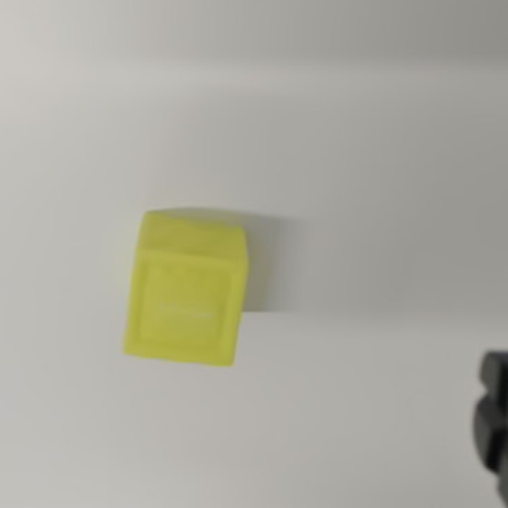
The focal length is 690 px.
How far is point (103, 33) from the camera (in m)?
0.34
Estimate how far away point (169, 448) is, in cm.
40.6
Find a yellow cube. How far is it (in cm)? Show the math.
Position in the image: (192, 261)
Opposite edges: (178, 360), (198, 220)
Span in the image = sqrt((198 - 178)^2 + (360 - 220)^2) = 141 px
Real span ≈ 7.2 cm
Depth = focal length * real span / span in the image = 690 * 7.2 / 141 = 35.2 cm
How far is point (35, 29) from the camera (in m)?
0.34
